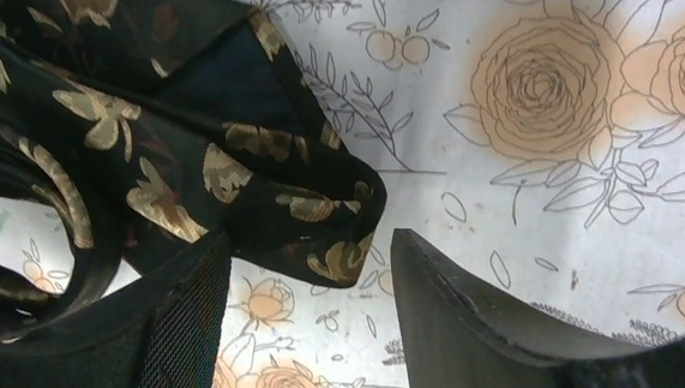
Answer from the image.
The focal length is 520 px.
Which is farther from the spot the photo was taken from, the surface at x=191, y=297 or the surface at x=286, y=296?
(A) the surface at x=191, y=297
(B) the surface at x=286, y=296
Answer:
(B)
What's the depth of the surface at x=590, y=49 in this frame?
(A) 8 centimeters
(B) 5 centimeters
(C) 14 centimeters
Answer:
(C)
What is the depth value of the surface at x=208, y=174?
(A) 15 centimeters
(B) 2 centimeters
(C) 4 centimeters
(D) 8 centimeters
Answer:
(A)
Estimate depth: the surface at x=569, y=143.
(A) 31 centimeters
(B) 15 centimeters
Answer:
(B)
Let me know the depth of the surface at x=425, y=218.
(A) 17 centimeters
(B) 24 centimeters
Answer:
(A)
The surface at x=286, y=296 is how far from the surface at x=208, y=174? Round it.
Answer:
6 centimeters
Distance of the surface at x=328, y=22 from the lens?
(A) 35 centimeters
(B) 16 centimeters
(C) 75 centimeters
Answer:
(B)
Find the distance between the surface at x=425, y=218 and the surface at x=590, y=49.
(A) 12 centimeters
(B) 7 centimeters
Answer:
(B)
